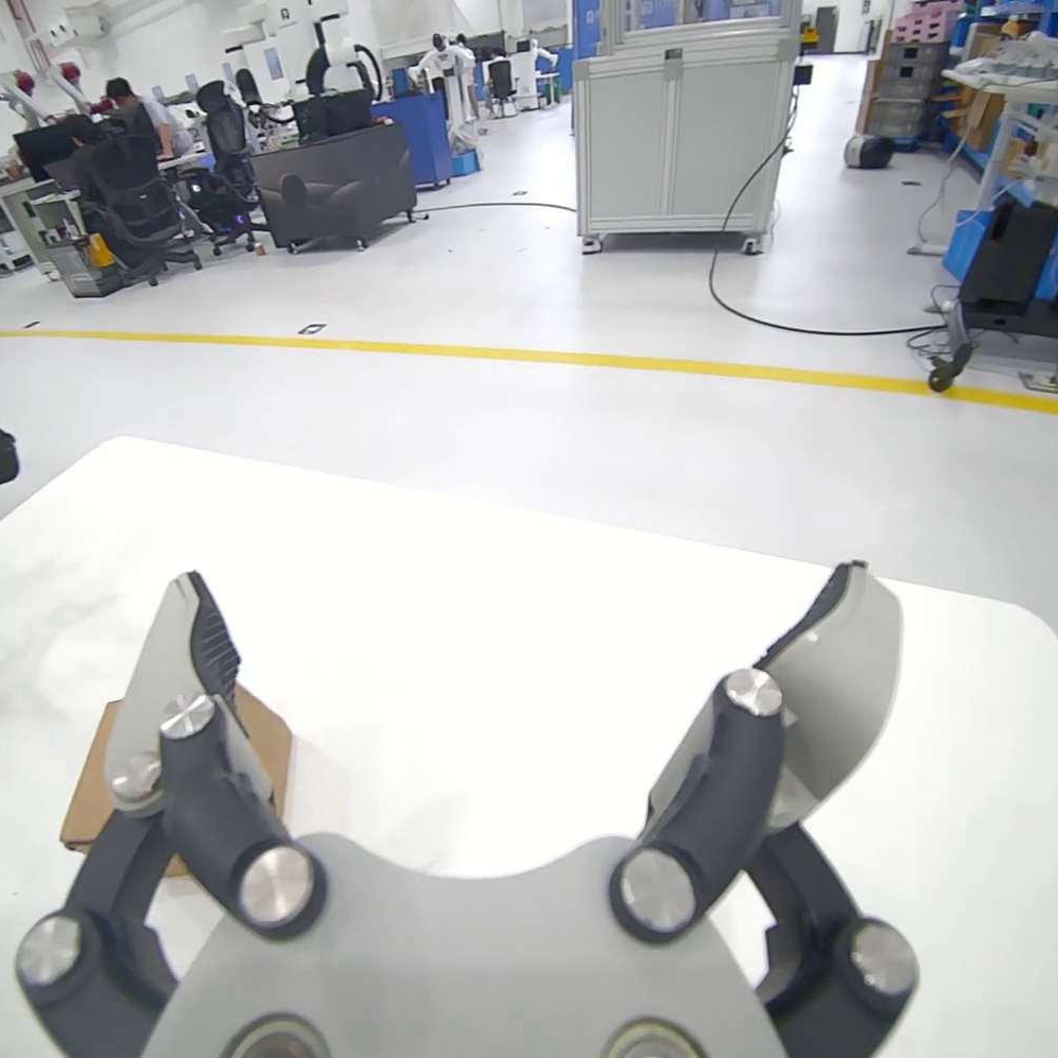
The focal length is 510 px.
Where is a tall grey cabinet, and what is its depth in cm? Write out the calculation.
Position in the image: (676, 129)
Edges: (573, 125), (786, 126)
Size in pixels = sqrt((786 - 573)**2 + (126 - 125)**2) = 213 px
True size ~ 88.0 cm
Distance from the camera = focal length * true size / size in pixels = 510 * 88.0 / 213 = 210.7 cm
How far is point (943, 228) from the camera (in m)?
2.486
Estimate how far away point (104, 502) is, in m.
0.575
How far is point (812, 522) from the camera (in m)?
1.198
